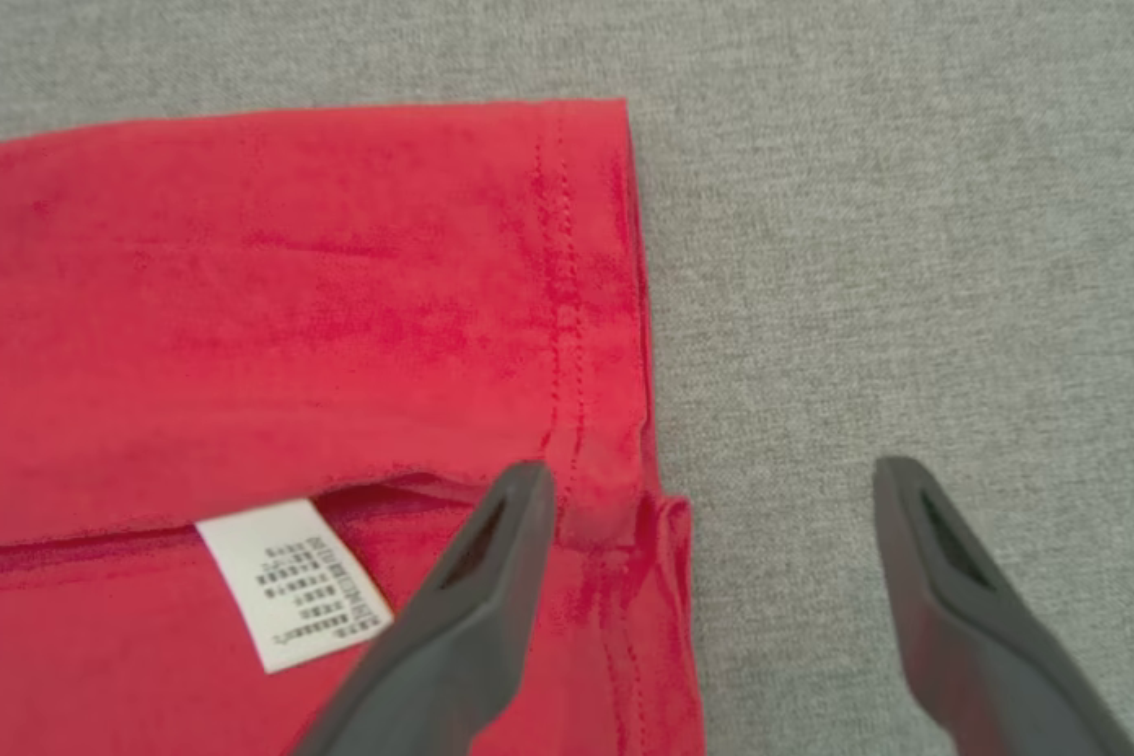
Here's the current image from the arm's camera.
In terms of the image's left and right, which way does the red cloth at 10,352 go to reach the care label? right
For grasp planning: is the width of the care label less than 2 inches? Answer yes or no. yes
